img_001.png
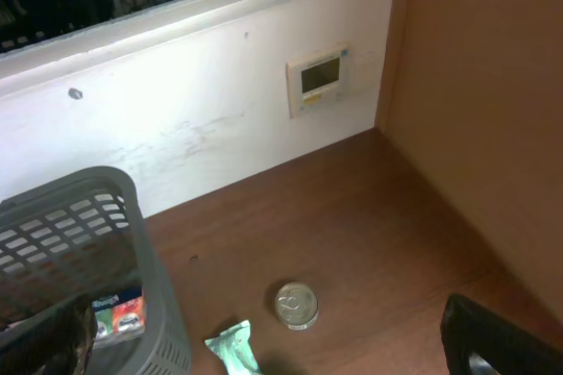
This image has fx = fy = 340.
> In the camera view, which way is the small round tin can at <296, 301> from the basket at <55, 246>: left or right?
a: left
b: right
b
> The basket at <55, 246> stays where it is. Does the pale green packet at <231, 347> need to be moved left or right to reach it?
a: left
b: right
a
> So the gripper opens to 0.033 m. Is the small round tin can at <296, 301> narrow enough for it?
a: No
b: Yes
a
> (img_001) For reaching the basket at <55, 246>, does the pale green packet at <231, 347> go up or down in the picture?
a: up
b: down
a
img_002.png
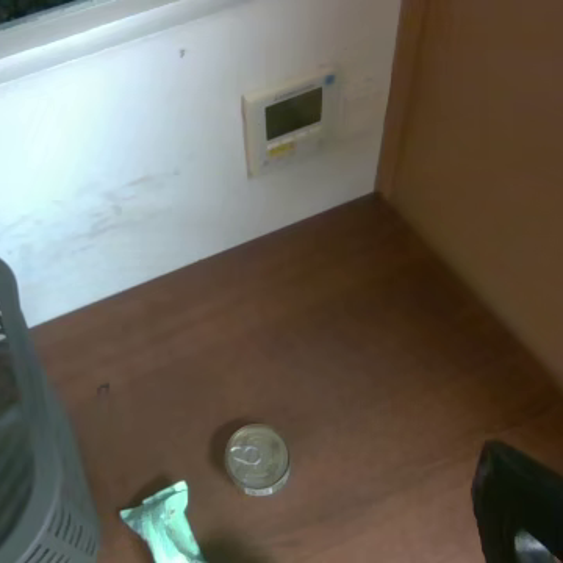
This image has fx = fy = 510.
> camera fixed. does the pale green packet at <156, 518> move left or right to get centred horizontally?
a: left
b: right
b
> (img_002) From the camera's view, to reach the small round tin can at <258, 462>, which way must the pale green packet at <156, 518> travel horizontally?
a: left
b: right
b
